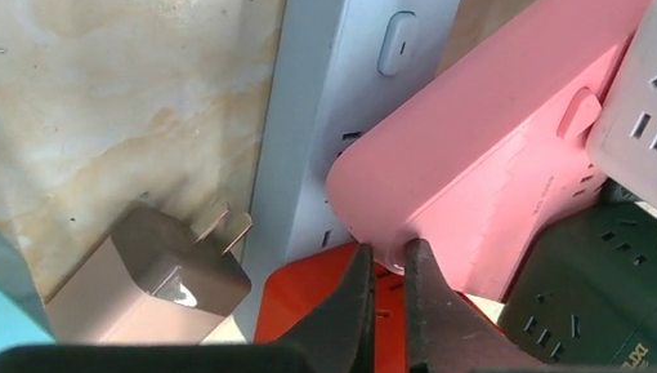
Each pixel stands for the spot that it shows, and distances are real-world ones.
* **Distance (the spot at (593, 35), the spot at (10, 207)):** 160 mm
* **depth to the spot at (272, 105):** 171 mm
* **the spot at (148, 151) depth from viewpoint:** 163 mm
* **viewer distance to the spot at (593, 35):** 146 mm
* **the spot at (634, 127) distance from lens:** 150 mm
